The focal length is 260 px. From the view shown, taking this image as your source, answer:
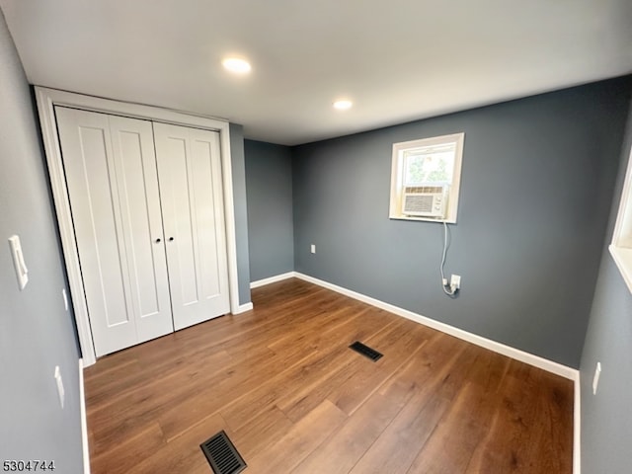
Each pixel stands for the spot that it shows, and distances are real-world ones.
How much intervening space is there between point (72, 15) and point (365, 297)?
10.8 ft

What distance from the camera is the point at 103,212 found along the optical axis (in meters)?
2.13

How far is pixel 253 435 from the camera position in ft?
4.95

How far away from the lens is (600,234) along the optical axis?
176 cm

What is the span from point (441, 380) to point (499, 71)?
7.03ft

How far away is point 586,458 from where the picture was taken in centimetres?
120

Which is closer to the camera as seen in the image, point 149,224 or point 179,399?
point 179,399

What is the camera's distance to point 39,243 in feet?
3.79

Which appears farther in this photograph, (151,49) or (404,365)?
(404,365)

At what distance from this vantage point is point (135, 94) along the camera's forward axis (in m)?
1.92

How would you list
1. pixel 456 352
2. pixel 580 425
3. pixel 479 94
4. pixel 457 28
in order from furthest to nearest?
pixel 456 352, pixel 479 94, pixel 580 425, pixel 457 28

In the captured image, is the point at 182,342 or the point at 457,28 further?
the point at 182,342

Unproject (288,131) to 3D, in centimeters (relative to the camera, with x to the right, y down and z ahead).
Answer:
(-33, -127, 308)

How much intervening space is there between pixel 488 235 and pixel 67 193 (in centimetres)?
345

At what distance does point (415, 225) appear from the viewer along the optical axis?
2748mm

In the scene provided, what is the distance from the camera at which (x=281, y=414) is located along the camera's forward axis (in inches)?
65.1

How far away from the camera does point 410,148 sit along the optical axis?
2.71 m

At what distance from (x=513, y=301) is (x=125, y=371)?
3237 mm

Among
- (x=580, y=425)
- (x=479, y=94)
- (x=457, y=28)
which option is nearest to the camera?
(x=457, y=28)

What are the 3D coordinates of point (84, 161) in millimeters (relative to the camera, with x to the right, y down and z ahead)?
(-1826, -596, 2020)

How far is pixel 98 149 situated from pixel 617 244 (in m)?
3.56

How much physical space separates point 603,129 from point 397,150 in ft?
5.00

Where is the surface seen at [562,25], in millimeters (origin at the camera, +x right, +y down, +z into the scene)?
(1079, -928, 1122)
